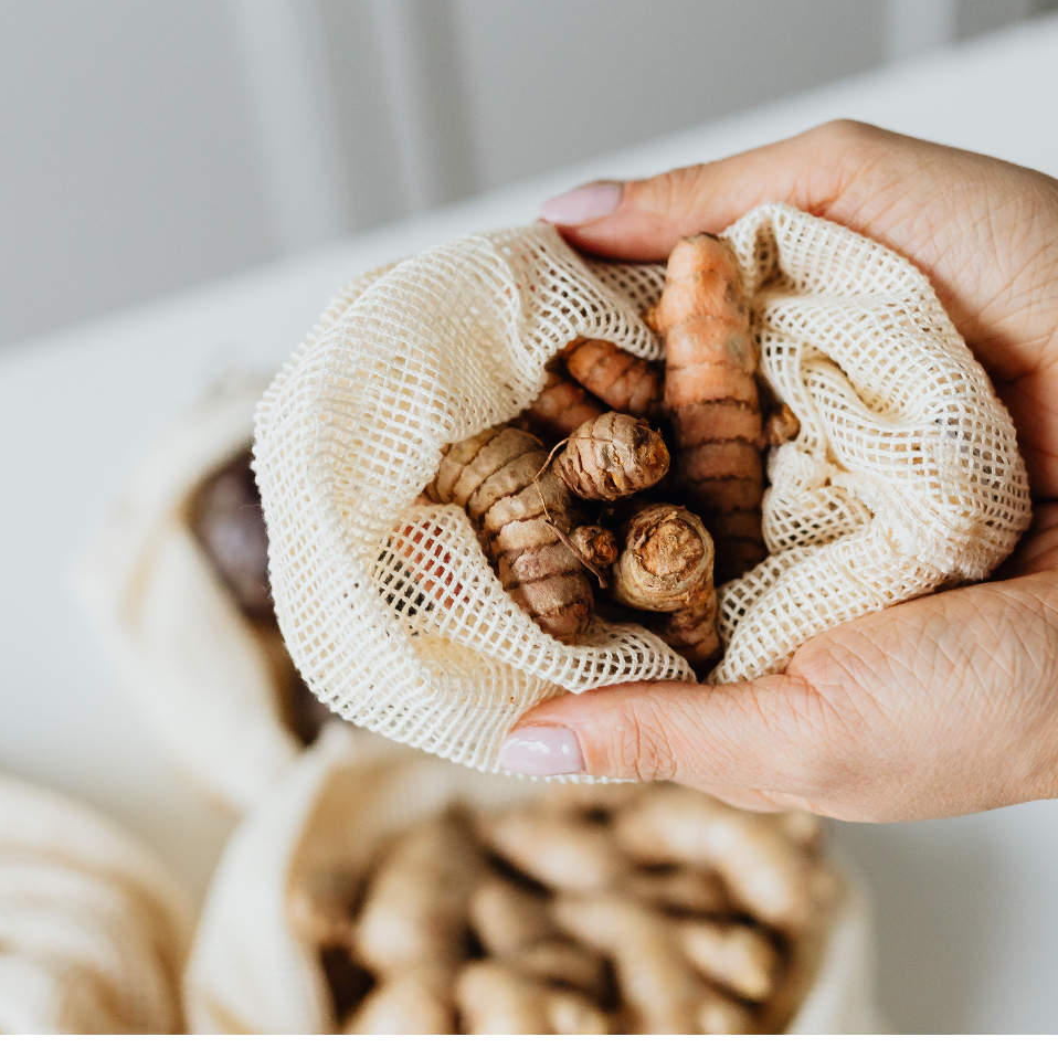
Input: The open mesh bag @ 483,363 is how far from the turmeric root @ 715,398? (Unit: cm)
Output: 4.3 centimeters
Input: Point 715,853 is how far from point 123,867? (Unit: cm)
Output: 13.6 centimeters
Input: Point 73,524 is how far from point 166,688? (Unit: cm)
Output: 7.4 centimeters
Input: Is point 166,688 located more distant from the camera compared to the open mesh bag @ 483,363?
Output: yep
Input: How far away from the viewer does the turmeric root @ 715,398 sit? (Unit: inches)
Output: 12.6 inches
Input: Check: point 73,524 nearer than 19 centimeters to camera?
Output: nope
